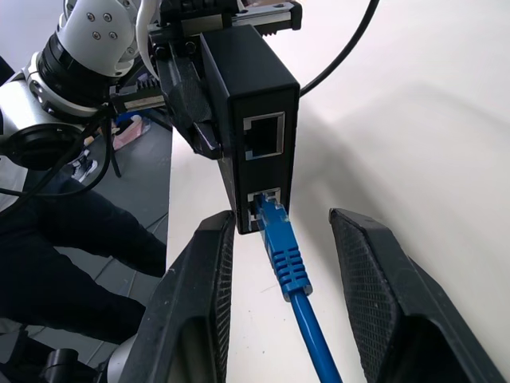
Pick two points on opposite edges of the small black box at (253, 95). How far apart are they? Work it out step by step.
Actual span ≈ 6.1 cm
Edge pixels: (243, 26), (269, 193)
Span in the image = √((269 − 243)² + (193 − 26)²) = 169 px
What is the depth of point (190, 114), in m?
0.11
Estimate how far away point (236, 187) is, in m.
0.11
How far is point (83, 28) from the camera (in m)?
0.20
